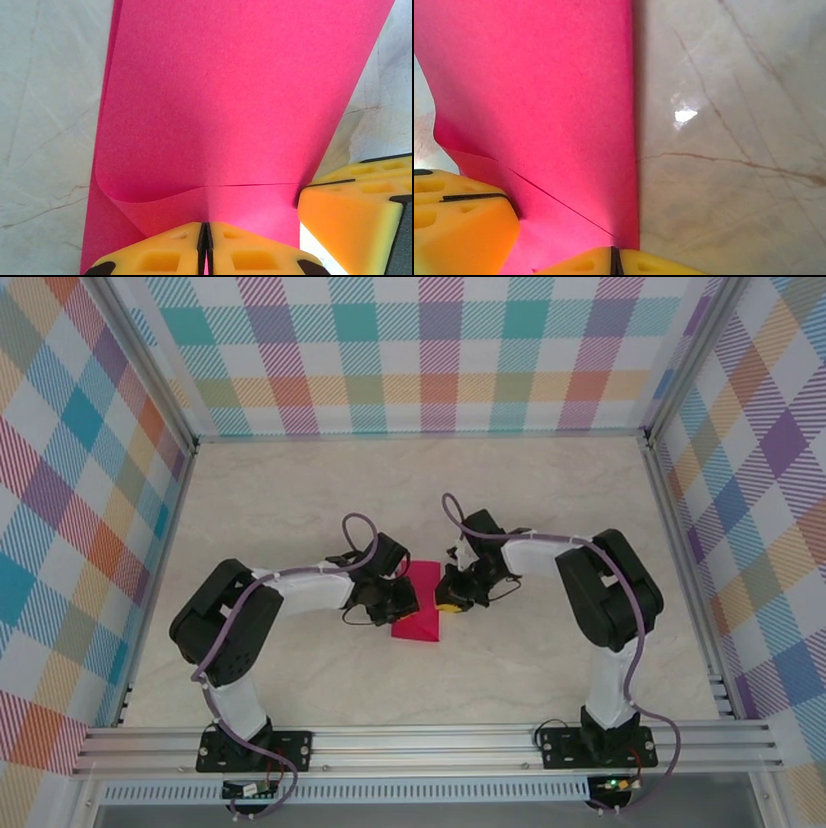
Relative move from jaws to the paper at (538,63) in centimetres? Answer in JSON. Use signs: + is right and up and forward.
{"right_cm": -1.8, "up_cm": 5.3, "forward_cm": 0.7}
